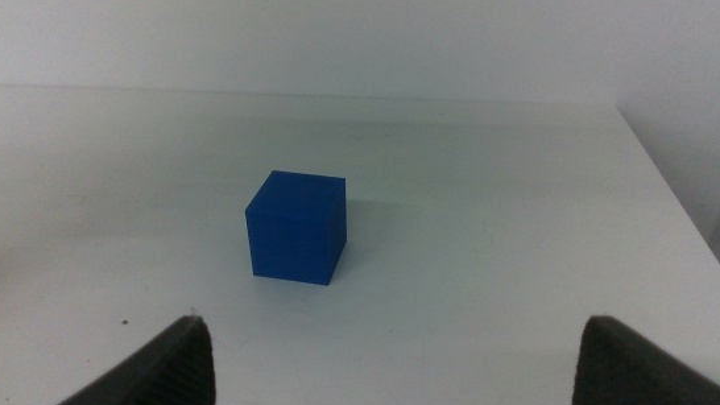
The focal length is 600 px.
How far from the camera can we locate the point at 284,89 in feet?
2.138

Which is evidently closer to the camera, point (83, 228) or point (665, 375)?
point (665, 375)

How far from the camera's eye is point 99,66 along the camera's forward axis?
2.154ft

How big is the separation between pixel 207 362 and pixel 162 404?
21 millimetres

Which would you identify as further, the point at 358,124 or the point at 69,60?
the point at 69,60

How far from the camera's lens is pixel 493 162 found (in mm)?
527

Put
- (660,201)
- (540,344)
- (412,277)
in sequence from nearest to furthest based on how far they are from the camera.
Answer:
(540,344) < (412,277) < (660,201)

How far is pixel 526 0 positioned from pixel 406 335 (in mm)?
379

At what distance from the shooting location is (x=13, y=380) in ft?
1.057

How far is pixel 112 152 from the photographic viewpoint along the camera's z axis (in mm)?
528

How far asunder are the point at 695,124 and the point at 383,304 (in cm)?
45.3

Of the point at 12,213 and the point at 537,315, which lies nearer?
the point at 537,315

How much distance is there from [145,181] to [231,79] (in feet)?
0.659

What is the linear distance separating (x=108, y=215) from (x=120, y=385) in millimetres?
392

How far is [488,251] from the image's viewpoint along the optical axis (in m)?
0.422

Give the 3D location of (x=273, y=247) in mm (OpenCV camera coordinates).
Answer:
(-54, 28, 372)

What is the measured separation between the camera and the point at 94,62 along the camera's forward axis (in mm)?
654

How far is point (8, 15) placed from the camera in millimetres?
631

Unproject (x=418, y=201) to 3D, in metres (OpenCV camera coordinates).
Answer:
(0.047, -0.001, 0.474)

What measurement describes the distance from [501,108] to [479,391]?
0.369 metres

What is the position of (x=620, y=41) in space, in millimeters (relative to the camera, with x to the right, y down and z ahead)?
(258, -159, 592)

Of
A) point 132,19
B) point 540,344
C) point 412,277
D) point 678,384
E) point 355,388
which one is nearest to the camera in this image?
point 678,384

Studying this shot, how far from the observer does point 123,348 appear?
341mm
